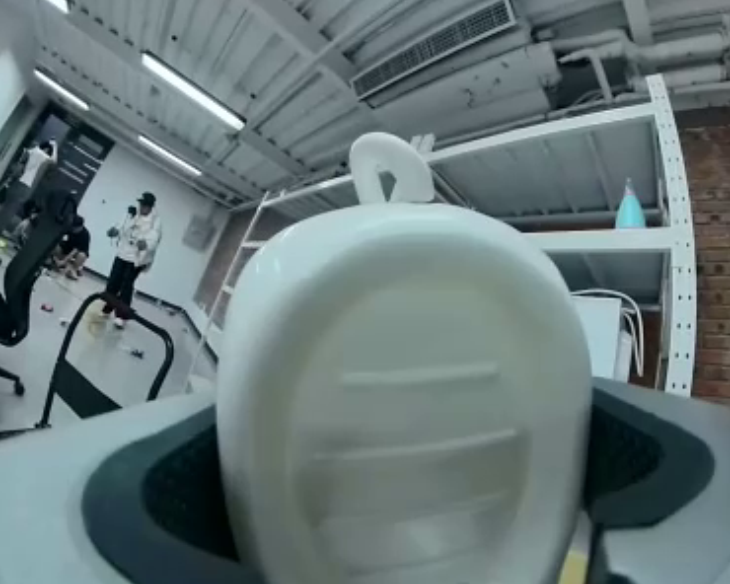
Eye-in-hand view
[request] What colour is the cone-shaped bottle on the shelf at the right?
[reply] Light blue or turquoise
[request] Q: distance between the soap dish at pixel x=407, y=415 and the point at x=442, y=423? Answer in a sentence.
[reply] The direct distance between the soap dish at pixel x=407, y=415 and the point at x=442, y=423 works out to 1.0 cm.
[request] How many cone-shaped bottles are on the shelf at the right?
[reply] Just one
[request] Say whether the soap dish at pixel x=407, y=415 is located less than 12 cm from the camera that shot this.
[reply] Yes
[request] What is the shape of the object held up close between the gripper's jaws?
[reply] It is a rounded oval with a small loop at the top.
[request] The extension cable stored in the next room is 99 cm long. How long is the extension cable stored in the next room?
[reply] The extension cable is 99 cm long.
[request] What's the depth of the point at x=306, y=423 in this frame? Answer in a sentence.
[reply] The distance from the camera to the point at x=306, y=423 is 7.5 cm.
